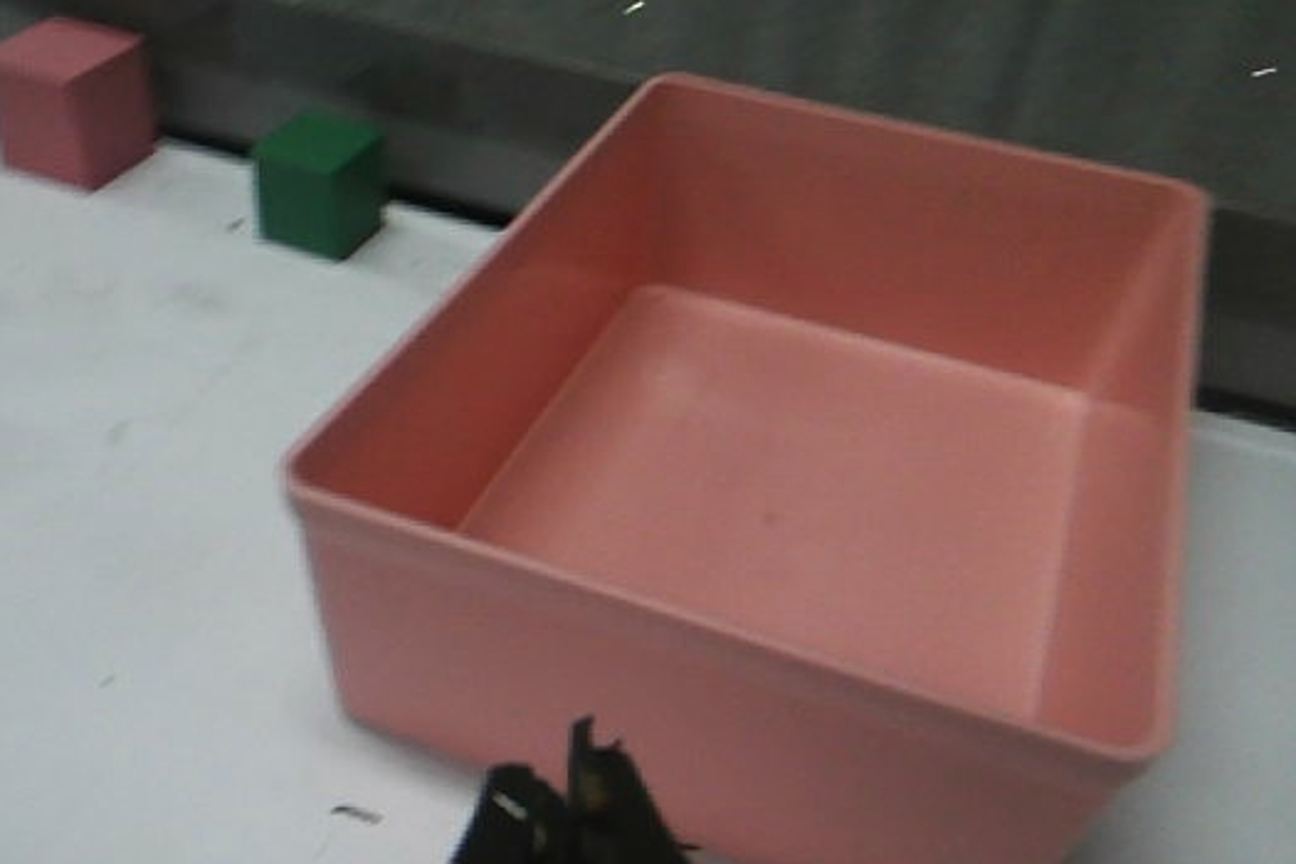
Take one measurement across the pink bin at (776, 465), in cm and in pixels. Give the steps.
True size: about 23.7 cm
Edge pixels: (339, 405), (1179, 584)
Apparent size = sqrt((1179 - 339)^2 + (584 - 405)^2) = 859 px
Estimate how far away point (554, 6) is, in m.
0.618
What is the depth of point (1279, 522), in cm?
49.4
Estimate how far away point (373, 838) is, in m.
0.368
